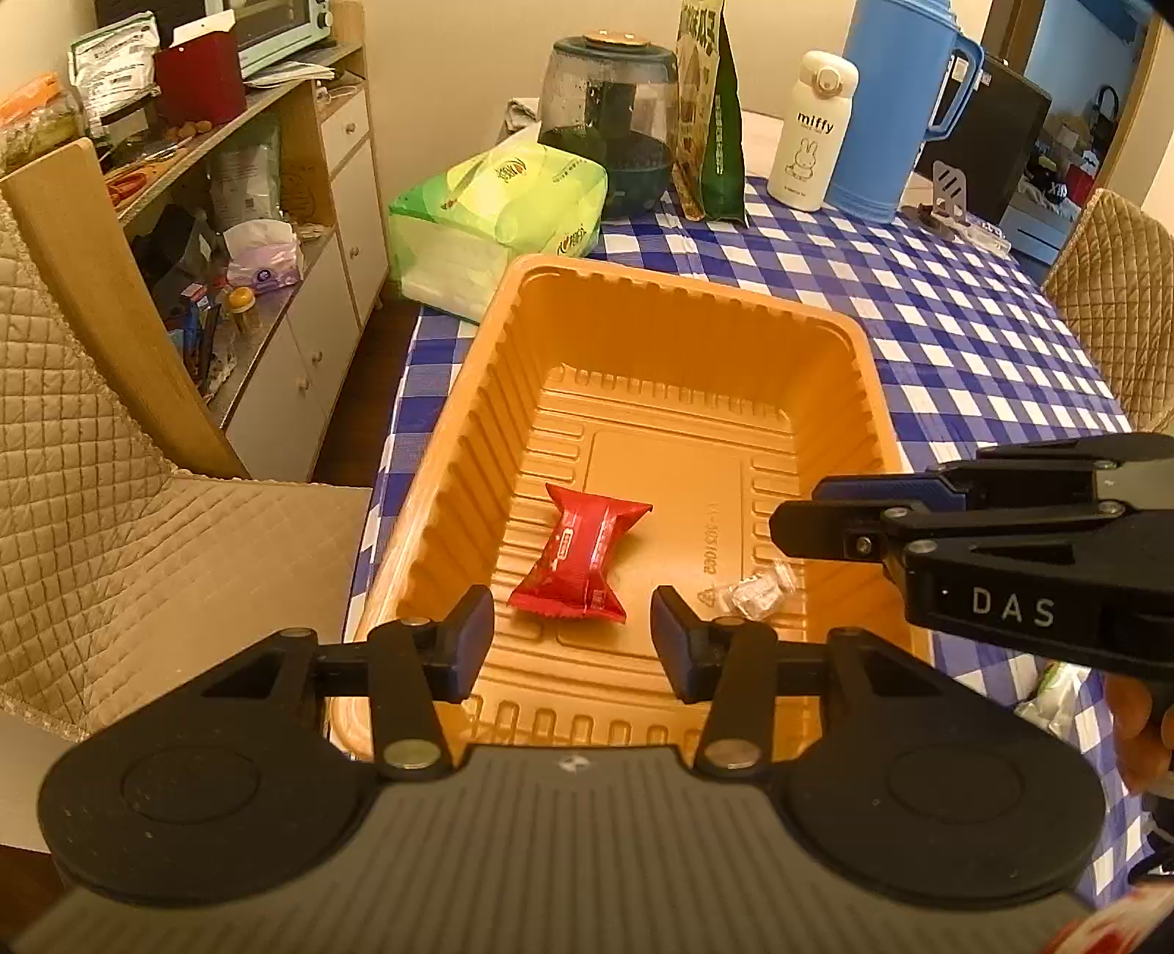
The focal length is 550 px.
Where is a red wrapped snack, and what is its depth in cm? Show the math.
Position in the image: (580, 562)
Opposite edges: (565, 618), (594, 494)
Apparent size = √((594 − 565)² + (618 − 494)²) = 127 px
Physical size ≈ 5.7 cm
Distance = focal length × physical size ÷ apparent size = 550 × 5.7 ÷ 127 = 24.7 cm
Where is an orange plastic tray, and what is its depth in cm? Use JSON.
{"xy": [874, 382], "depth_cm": 26.4}
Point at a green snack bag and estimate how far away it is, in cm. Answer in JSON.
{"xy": [712, 118], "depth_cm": 39.7}
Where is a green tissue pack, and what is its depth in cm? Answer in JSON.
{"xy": [500, 213], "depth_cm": 30.7}
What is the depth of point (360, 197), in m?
1.11
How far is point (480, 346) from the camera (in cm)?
25.5
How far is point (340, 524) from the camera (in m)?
0.62
